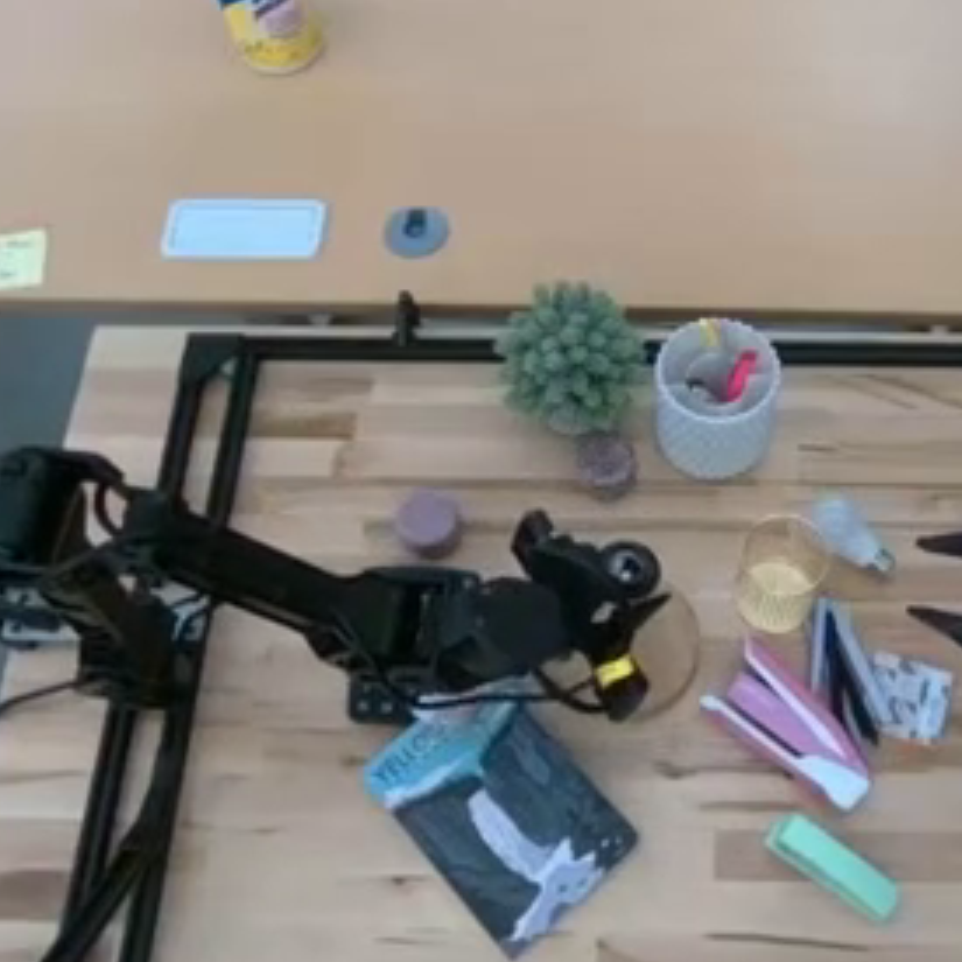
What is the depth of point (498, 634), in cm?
76.3
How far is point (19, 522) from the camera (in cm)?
68.2
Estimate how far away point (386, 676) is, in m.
0.814
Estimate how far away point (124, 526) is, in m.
0.694
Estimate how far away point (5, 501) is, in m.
0.683
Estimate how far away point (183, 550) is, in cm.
70.7
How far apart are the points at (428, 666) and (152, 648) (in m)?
0.272
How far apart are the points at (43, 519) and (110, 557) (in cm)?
5.3
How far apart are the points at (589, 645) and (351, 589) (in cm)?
19.6
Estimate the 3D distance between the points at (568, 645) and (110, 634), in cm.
35.3
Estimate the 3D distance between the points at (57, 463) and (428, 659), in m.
0.273
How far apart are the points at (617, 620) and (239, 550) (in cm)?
29.7
